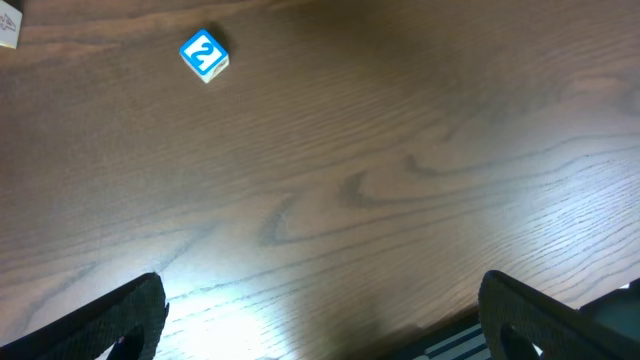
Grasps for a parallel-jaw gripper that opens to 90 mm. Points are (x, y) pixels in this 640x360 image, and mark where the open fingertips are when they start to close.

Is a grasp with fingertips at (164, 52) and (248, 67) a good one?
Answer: Yes

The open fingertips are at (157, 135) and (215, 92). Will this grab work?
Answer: No

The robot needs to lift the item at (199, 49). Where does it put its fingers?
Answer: [[184, 79], [227, 42]]

